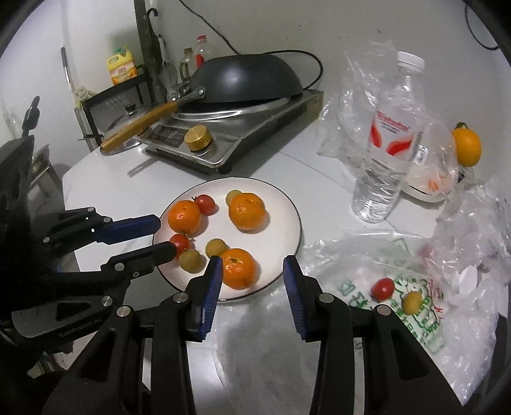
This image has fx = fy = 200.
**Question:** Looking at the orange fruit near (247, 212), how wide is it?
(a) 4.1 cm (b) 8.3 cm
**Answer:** a

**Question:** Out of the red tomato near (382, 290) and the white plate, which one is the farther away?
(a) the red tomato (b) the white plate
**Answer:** b

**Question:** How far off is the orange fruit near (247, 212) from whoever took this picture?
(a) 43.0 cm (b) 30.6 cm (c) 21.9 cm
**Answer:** c

